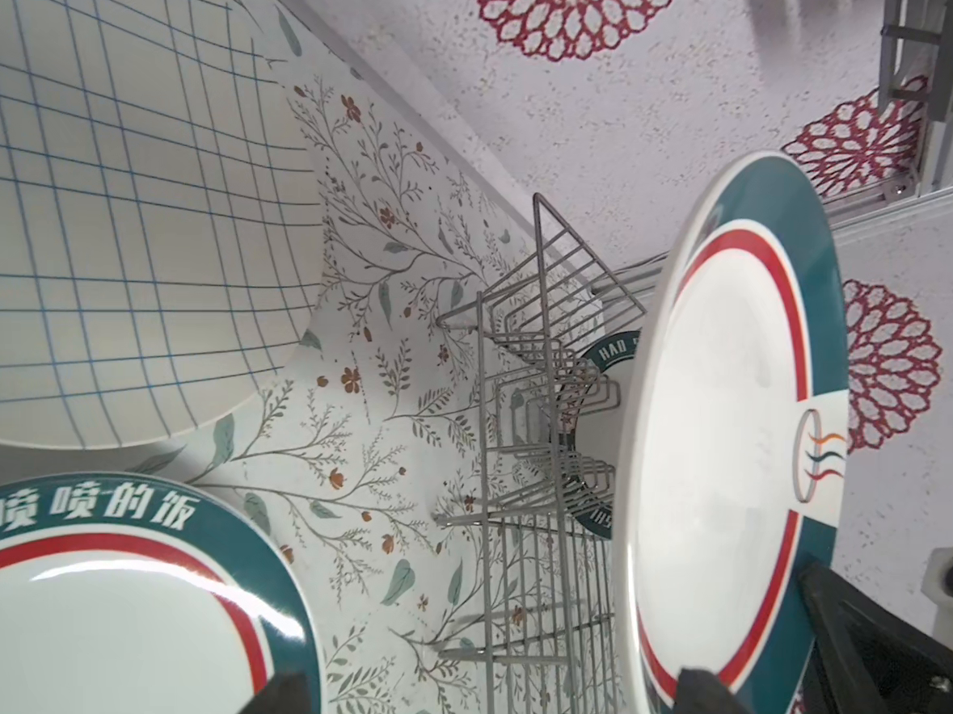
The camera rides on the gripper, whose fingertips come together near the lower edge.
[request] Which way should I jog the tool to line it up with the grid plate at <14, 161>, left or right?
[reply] Left.
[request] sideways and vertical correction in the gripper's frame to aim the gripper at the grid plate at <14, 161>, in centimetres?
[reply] 18.5 centimetres left and 6.8 centimetres up.
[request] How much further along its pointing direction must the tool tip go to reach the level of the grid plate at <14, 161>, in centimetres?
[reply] 16.0 centimetres.
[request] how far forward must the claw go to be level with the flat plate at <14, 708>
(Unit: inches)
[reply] 2.1 inches.
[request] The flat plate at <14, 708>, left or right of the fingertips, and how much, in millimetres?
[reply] 162 millimetres left.
